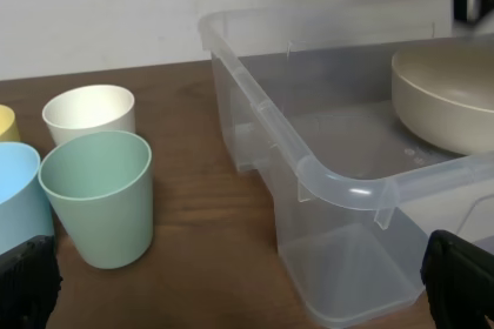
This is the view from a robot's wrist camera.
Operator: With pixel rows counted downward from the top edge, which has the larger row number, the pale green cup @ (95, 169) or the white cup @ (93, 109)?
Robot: the pale green cup
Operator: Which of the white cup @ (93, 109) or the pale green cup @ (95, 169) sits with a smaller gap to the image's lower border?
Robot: the pale green cup
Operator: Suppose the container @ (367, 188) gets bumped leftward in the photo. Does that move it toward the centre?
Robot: yes
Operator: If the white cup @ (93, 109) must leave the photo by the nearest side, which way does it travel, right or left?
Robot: left
